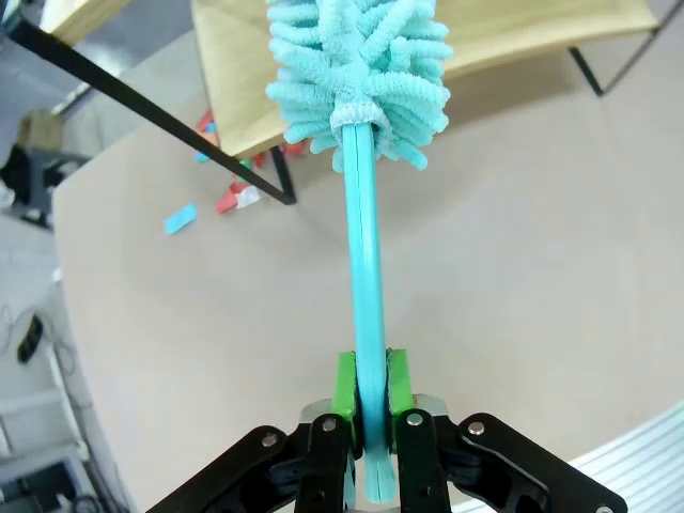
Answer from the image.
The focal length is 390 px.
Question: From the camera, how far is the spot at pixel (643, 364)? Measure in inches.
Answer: 13.6 inches.

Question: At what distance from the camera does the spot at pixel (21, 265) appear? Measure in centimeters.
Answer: 164.1 centimeters.

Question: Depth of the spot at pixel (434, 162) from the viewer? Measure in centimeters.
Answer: 40.5 centimeters.

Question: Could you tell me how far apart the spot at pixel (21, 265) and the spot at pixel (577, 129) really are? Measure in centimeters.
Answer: 245.9 centimeters.

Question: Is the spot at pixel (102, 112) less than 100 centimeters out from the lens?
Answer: No.

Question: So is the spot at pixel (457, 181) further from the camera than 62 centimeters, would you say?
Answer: No.

